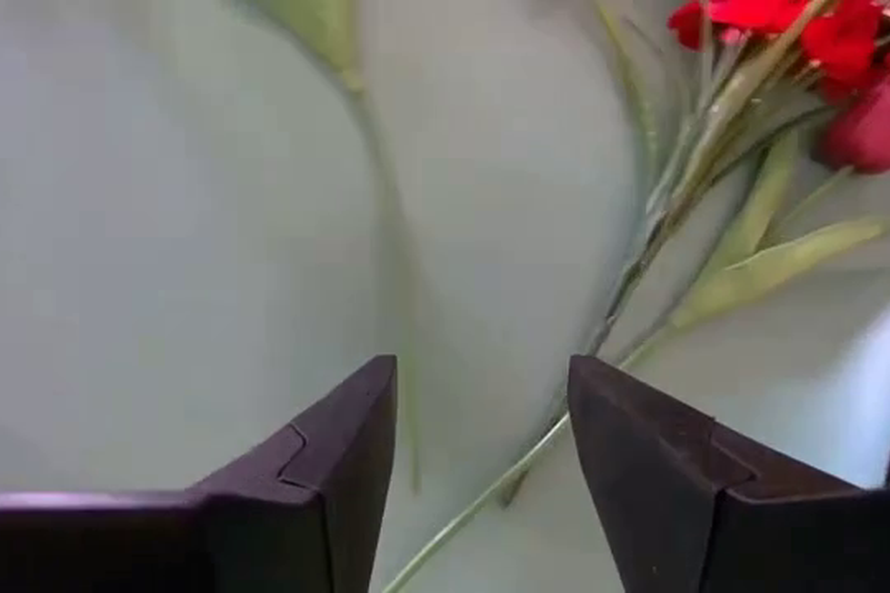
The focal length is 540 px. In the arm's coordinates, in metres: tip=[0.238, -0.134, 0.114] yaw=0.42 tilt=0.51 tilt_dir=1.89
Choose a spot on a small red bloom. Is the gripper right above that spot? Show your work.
Small red bloom: pixel (871, 137)
Going straight down, the gripper lands at: (454, 375)
Error right in the picture ≈ 0.187 m
Error up in the picture ≈ 0.106 m
Picture right, in the arm's axes = (cos(yaw), sin(yaw)) = (cos(0.42), sin(0.42)) = (0.913, 0.408)
Picture up, in the arm's axes = (-sin(yaw), cos(yaw)) = (-0.408, 0.913)
Move = error right × picture right + error up × picture up = 0.187 × (0.913, 0.408) + 0.106 × (-0.408, 0.913) = (0.127, 0.173) m
New position = tip + move = (0.238, -0.134) + (0.127, 0.173) = (0.365, 0.039) m
Distance to move = √(0.127² + 0.173²) = 0.215 m
Lined up (within 0.02 m)? 0.215 ≥ 0.02, so no
